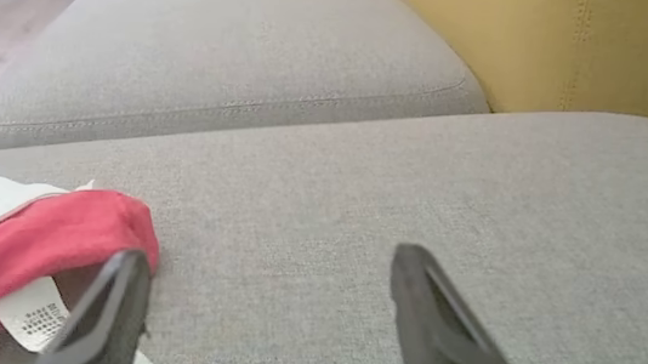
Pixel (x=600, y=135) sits 42.5 centimeters from the camera.
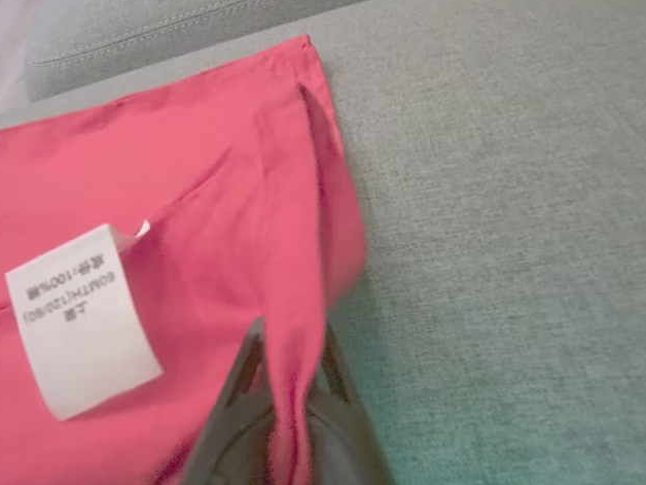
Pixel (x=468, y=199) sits 17.5 centimeters from the camera.
